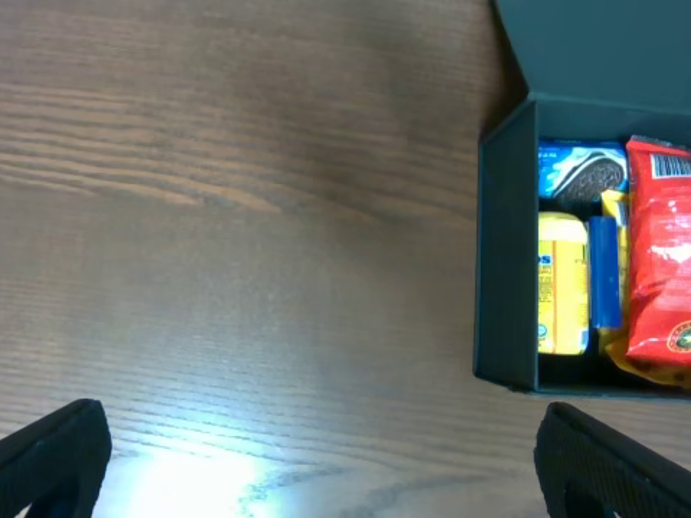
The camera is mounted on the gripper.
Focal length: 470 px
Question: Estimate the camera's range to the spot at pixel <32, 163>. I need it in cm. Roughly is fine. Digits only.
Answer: 33

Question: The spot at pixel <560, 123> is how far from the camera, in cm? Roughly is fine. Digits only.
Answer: 32

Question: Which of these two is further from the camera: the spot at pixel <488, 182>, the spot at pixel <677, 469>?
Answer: spot at pixel <488, 182>

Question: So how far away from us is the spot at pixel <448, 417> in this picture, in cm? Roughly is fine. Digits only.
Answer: 35

